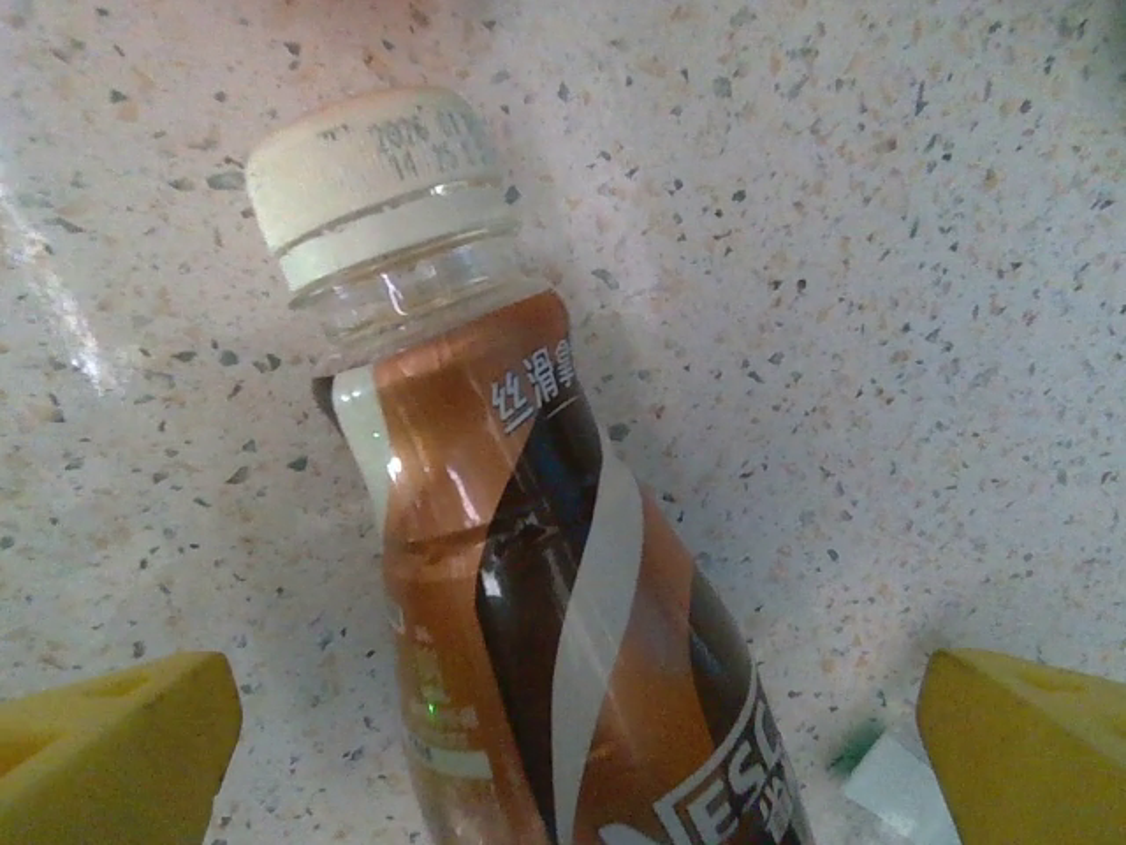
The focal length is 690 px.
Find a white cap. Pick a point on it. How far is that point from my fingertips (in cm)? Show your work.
Where the fingertips would meet: pixel (575, 685), depth: about 9.3 cm
White cap: pixel (380, 175), depth: about 8.0 cm
Ahead = object depth - fingertip depth = 8.0 - 9.3 = -1.3 cm
Right of the fingertips: about -2.3 cm
Down from the fingertips: about -6.4 cm
Total distance = sqrt(ahead^2 + right^2 + down^2) = sqrt((-1.3)^2 + (-2.3)^2 + (-6.4)^2) = 6.9 cm
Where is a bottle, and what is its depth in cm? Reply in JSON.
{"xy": [584, 703], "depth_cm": 8.3}
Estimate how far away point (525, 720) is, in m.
0.083
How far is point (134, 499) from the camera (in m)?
0.114
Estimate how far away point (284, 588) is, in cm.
12.4
